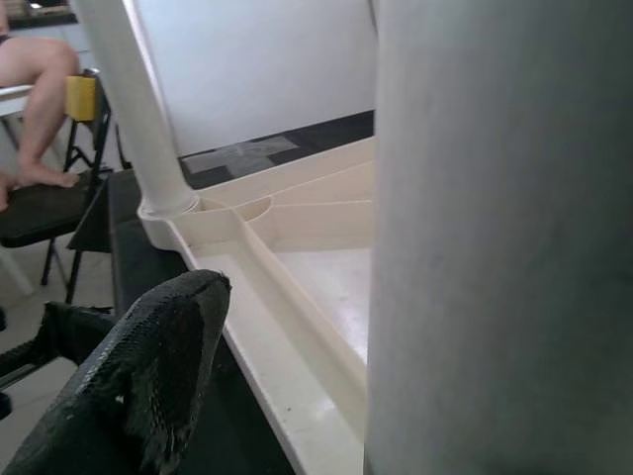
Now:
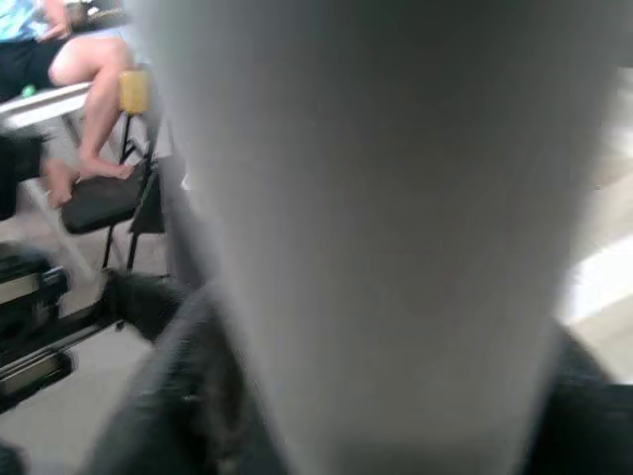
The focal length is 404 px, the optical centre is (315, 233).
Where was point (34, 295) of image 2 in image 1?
out of view
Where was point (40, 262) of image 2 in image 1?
out of view
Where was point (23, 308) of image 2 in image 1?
out of view
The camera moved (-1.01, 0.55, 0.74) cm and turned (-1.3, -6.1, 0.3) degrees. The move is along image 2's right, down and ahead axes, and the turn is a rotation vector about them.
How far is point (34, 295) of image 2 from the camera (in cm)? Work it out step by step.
In image 1: out of view, so can't triangulate
Depth ≈ 15.8 cm
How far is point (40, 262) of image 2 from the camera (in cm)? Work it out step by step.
In image 1: out of view, so can't triangulate
Depth ≈ 16.3 cm
